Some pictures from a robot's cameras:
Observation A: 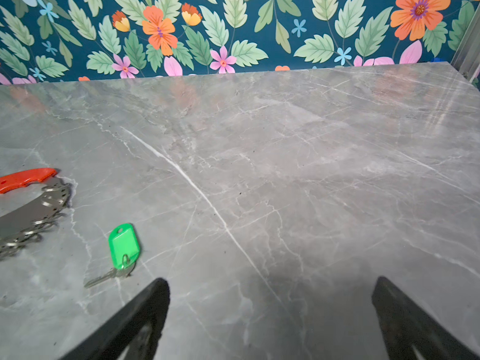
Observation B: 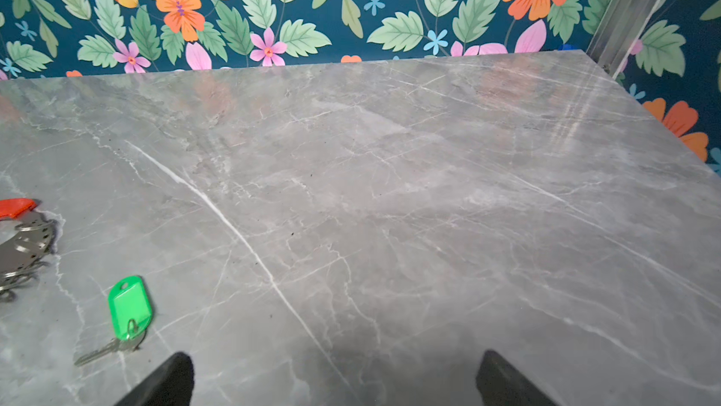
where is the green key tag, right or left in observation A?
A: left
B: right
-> A
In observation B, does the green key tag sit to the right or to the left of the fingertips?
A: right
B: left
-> B
